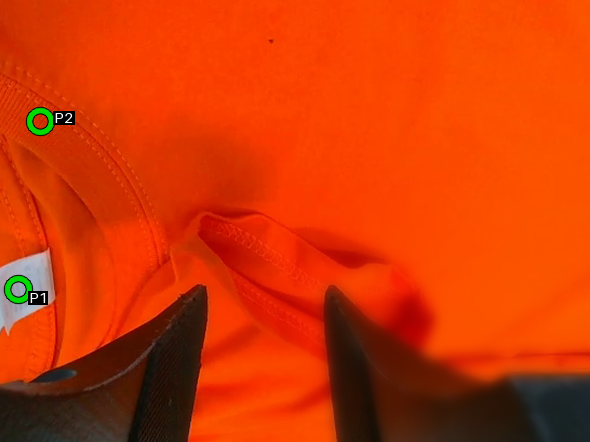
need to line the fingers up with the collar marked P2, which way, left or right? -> left
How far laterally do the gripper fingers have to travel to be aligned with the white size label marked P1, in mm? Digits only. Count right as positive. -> -98
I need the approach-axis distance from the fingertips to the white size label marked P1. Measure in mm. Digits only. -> 17
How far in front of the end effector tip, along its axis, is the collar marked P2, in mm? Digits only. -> 50
